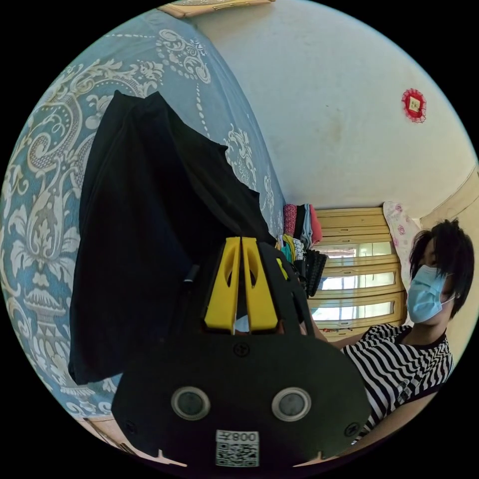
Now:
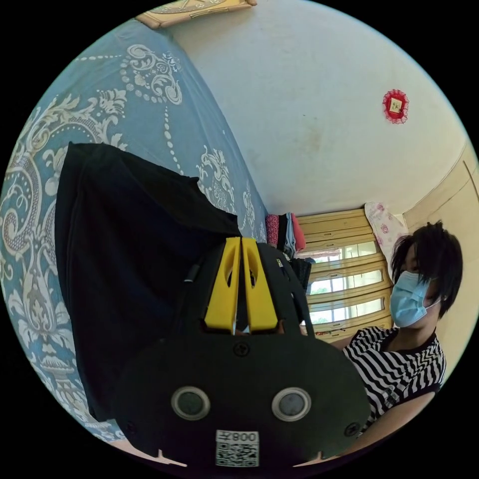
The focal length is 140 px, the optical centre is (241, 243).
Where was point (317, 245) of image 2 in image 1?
[333, 240]
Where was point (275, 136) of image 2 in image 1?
[298, 124]
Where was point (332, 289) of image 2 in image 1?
[343, 286]
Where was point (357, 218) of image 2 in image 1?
[375, 216]
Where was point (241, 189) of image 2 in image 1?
[262, 173]
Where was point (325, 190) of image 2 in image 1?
[344, 183]
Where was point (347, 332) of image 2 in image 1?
[354, 332]
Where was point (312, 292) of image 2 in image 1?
[324, 287]
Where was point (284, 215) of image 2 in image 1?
[302, 206]
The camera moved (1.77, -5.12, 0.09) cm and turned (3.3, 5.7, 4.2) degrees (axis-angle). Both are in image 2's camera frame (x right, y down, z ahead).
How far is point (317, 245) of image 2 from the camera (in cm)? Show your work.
Same point in image 1: (333, 240)
Lens distortion: too large to triangulate
Estimated depth ≈ 159.2 cm
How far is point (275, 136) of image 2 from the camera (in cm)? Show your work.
Same point in image 1: (298, 124)
Lens distortion: too large to triangulate
Estimated depth ≈ 66.5 cm
